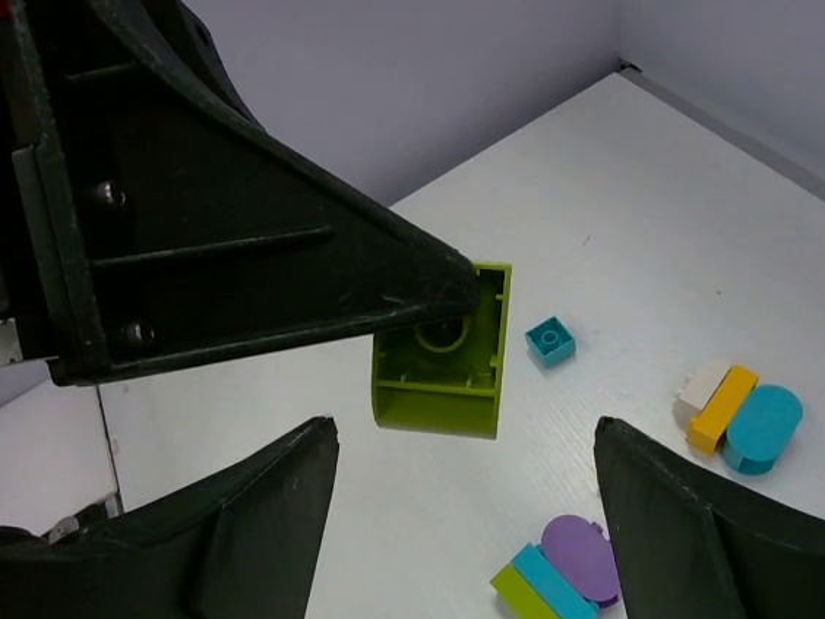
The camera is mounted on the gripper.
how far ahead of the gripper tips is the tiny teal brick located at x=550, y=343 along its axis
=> About 24.4 centimetres
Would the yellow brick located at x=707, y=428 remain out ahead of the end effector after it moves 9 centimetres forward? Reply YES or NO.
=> YES
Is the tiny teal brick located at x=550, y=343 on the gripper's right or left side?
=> Right
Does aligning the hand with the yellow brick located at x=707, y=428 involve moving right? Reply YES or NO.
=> YES
